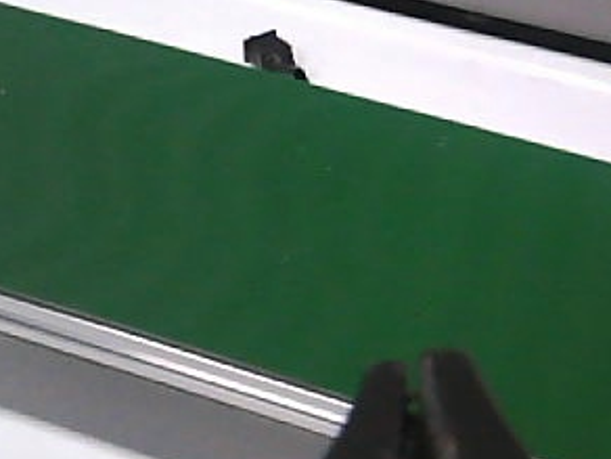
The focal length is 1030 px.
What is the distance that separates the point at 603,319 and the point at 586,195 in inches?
2.44

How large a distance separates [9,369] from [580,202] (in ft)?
0.727

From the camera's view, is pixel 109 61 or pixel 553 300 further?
pixel 109 61

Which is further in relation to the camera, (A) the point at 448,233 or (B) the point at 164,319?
(A) the point at 448,233

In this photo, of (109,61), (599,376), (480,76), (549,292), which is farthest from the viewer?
(480,76)

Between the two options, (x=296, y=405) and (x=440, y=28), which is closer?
(x=296, y=405)

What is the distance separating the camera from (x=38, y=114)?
0.427 meters

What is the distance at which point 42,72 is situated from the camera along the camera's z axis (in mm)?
446

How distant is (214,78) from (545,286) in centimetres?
17.1

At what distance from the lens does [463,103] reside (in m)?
0.549

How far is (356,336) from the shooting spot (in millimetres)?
347

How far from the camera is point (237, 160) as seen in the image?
408 millimetres

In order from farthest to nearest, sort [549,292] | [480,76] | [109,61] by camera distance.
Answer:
[480,76]
[109,61]
[549,292]

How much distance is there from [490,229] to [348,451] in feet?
0.979

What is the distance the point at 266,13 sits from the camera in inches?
23.90

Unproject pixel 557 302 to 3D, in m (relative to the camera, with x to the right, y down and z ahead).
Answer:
(0.088, 0.026, 0.358)

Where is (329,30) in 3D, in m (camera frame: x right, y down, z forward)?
(0.014, -0.116, 0.596)

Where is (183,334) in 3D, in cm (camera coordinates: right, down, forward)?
(-4.0, 3.4, 34.7)

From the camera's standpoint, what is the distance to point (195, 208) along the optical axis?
15.29 inches

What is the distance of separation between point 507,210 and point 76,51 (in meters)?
0.201

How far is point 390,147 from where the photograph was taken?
0.414 m

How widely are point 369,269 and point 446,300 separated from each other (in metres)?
0.030

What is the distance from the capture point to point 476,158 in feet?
1.342
